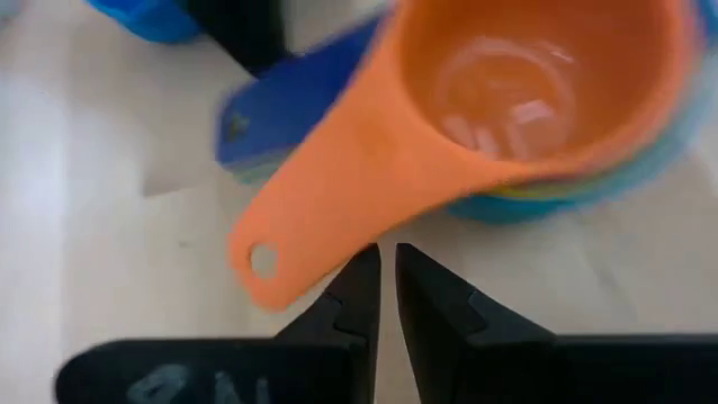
Measured from the camera, pixel (x=253, y=344) is 0.035 meters away.
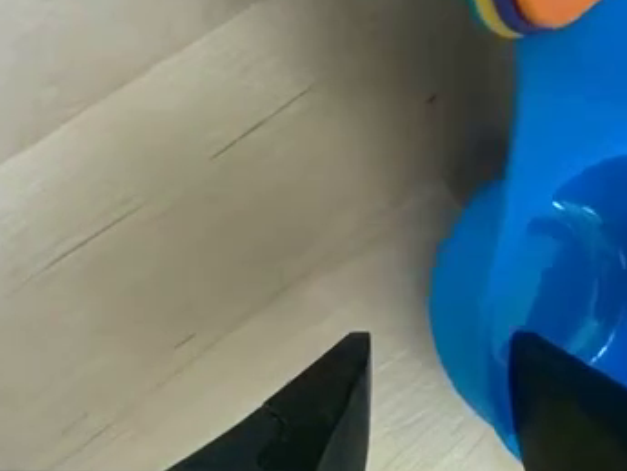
Measured from the camera, pixel (x=9, y=344) is 0.107 meters away.
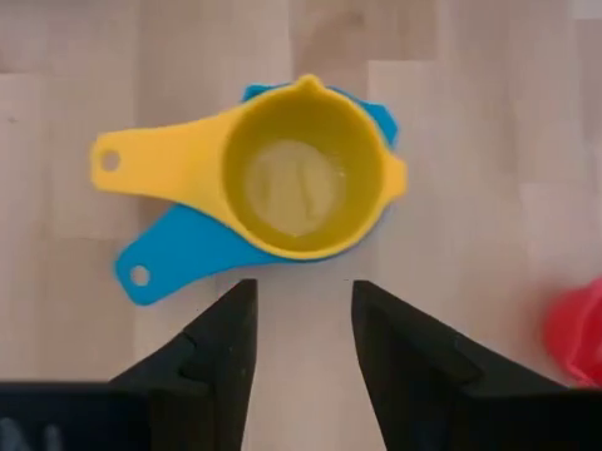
Measured from the camera, the light blue cup at (x=168, y=252) is 0.190 meters away.
